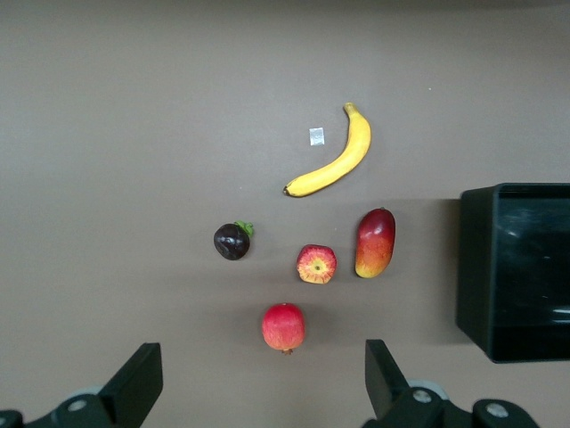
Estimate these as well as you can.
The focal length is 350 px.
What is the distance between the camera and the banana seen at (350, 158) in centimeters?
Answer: 57.1cm
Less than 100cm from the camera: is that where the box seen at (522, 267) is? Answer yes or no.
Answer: yes
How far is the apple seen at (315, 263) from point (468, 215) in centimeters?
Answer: 26.5cm
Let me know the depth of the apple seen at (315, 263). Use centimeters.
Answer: 56.4cm
